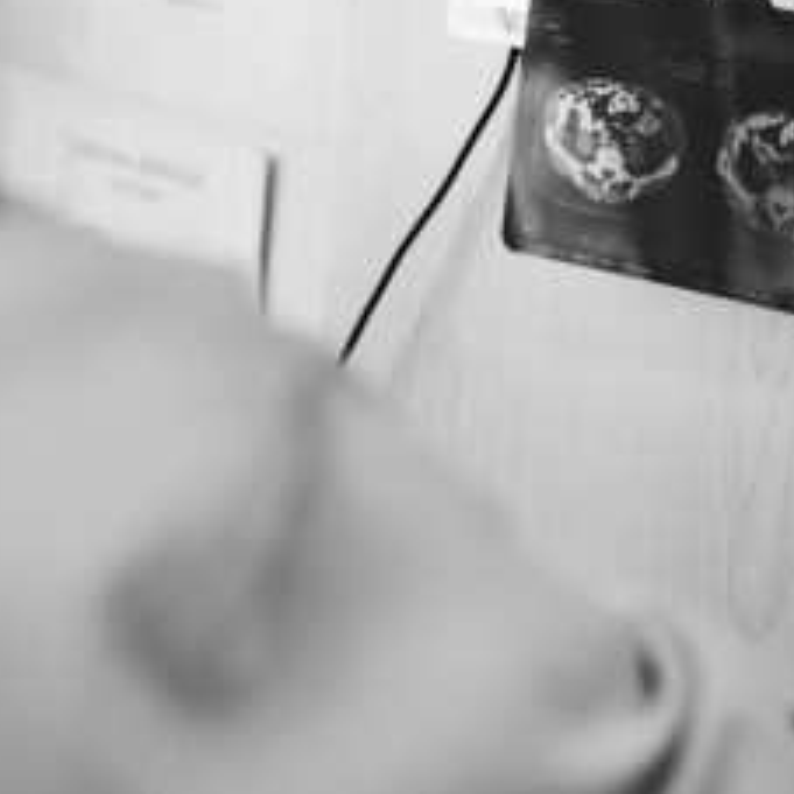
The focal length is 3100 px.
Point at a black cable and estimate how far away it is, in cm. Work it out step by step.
Position in the image: (435, 204)
Opposite edges: (341, 362), (522, 50)
Apparent size = √((522 - 341)² + (362 - 50)²) = 361 px
True size ≈ 15.5 cm
Depth = focal length × true size / apparent size = 3100 × 15.5 / 361 = 133.1 cm
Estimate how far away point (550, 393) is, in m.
1.304
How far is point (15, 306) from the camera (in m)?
0.732
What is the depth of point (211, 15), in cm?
145.3
